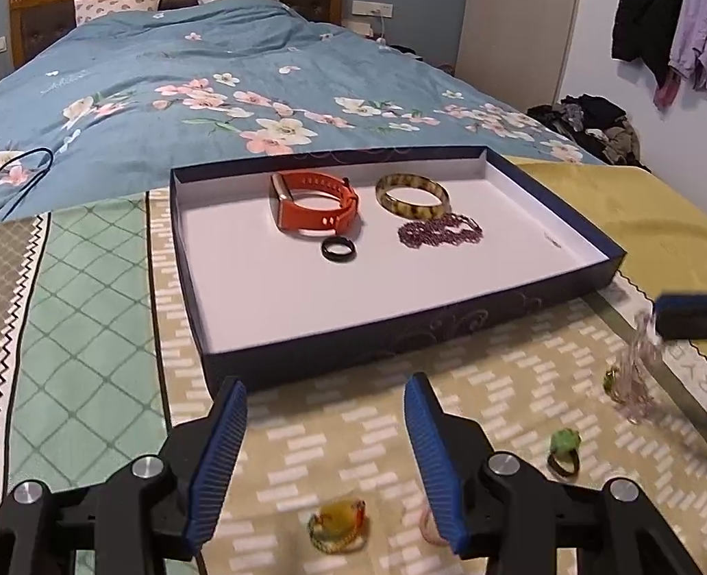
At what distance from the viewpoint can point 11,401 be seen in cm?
15.2

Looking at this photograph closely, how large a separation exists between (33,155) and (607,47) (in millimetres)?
2136

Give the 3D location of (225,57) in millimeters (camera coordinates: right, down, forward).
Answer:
(-378, -699, 1102)

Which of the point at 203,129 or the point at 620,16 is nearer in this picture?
the point at 203,129

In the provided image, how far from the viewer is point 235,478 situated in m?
0.153

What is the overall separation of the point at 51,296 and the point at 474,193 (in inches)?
13.77

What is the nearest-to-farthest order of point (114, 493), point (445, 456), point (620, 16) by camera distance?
point (114, 493) → point (445, 456) → point (620, 16)

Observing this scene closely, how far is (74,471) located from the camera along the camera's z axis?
13.7 cm

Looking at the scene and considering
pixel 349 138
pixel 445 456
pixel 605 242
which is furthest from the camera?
pixel 349 138

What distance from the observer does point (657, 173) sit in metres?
1.393

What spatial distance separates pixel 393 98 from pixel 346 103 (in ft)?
0.453

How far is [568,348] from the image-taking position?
23.4 centimetres

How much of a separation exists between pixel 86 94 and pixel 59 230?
2.174 feet

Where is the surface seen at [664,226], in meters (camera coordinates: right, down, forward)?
(0.366, -0.068, 0.391)

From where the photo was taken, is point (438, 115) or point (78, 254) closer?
point (78, 254)

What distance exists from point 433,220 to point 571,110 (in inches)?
65.00

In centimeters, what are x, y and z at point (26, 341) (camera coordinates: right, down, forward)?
(-18.0, 3.1, 18.1)

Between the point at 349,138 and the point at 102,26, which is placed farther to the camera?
the point at 102,26

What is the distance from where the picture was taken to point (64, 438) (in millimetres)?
147

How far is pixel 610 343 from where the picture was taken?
0.241 metres

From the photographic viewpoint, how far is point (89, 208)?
27.8cm

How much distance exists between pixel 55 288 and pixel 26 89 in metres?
1.082

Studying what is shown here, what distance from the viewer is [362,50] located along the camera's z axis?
4.469 feet
